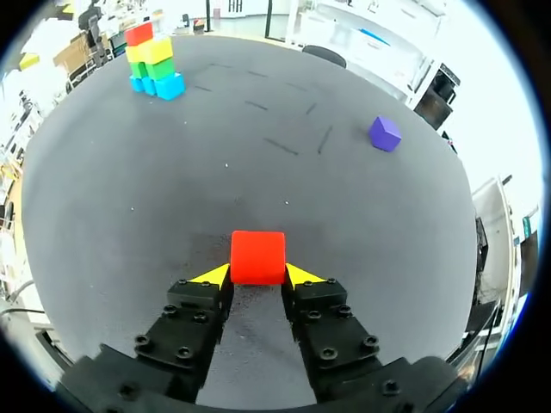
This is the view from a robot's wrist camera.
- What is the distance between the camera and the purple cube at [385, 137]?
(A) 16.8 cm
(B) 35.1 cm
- A
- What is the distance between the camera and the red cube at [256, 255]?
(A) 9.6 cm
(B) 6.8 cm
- A
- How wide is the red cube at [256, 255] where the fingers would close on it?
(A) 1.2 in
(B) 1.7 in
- A
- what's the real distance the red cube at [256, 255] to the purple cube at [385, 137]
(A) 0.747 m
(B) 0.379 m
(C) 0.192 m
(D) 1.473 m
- C
